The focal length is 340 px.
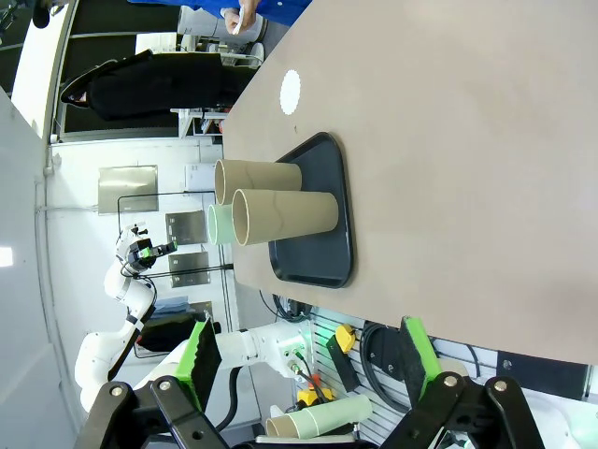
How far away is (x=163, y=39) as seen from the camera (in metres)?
2.740

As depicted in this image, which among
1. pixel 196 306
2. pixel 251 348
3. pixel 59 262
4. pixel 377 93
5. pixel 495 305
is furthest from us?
pixel 196 306

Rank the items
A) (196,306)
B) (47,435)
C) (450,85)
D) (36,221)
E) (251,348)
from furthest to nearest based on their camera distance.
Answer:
(196,306), (36,221), (47,435), (251,348), (450,85)

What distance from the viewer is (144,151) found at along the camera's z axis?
394.7 cm

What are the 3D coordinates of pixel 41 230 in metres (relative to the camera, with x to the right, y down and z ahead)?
(-3.011, -0.054, 3.114)

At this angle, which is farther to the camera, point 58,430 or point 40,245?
point 40,245

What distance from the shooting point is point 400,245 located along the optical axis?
0.426m

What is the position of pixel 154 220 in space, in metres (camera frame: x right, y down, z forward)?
(-1.839, -0.187, 3.985)

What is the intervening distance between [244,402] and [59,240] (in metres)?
3.291

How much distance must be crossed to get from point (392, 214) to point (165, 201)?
13.414 feet

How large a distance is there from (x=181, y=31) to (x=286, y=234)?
3.056 m

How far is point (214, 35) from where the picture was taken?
9.254ft

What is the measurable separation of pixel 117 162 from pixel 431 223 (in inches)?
169.07

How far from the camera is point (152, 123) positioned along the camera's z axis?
4008mm

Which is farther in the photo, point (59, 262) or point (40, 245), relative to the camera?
point (59, 262)

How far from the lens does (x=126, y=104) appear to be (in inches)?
80.01

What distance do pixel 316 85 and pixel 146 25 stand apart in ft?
16.188

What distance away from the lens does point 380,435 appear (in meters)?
0.706

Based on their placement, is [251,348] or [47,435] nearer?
[251,348]

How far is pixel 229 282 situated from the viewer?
440.6cm

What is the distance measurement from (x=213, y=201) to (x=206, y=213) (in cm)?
19.0

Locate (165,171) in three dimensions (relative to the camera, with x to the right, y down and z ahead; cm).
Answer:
(-174.1, -81.7, 407.4)

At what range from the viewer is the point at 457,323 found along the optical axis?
1.127ft
